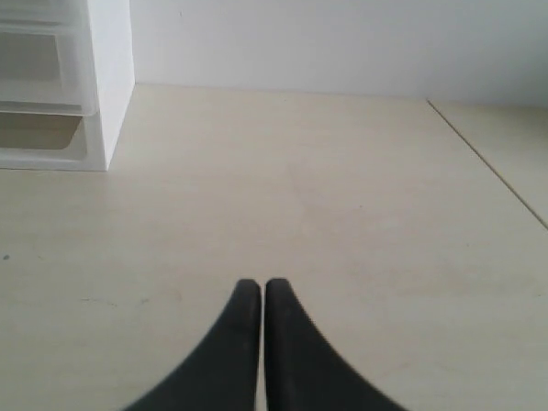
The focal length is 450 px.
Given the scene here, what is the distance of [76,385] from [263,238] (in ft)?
0.634

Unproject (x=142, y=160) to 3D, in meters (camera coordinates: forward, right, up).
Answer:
(0.502, -0.146, 0.051)

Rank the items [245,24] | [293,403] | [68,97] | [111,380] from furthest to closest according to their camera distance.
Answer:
[245,24] > [68,97] > [111,380] > [293,403]

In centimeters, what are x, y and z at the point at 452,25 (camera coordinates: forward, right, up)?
(68.0, 26.8, 27.1)

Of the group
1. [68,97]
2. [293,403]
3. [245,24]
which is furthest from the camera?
[245,24]

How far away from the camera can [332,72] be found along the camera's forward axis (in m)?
0.692

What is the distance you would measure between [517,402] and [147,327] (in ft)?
0.844

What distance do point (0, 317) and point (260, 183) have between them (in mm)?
267

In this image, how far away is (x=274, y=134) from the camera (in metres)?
0.591

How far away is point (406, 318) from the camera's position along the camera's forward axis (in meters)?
0.361

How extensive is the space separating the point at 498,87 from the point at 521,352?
1.829ft

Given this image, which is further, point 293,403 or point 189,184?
point 189,184

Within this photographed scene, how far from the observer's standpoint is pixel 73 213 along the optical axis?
1.360 ft

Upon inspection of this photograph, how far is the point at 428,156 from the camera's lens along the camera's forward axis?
596mm

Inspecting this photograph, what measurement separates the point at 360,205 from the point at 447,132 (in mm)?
272

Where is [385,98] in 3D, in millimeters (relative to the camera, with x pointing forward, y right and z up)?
(747, 185, 177)

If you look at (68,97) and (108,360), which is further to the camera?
(68,97)

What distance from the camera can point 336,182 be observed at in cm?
51.5

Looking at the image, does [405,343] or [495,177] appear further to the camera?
[495,177]

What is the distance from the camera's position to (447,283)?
40.0cm

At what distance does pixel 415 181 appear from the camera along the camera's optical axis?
0.540 meters

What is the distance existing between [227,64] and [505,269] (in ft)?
1.469

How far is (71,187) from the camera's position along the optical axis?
44.5 cm
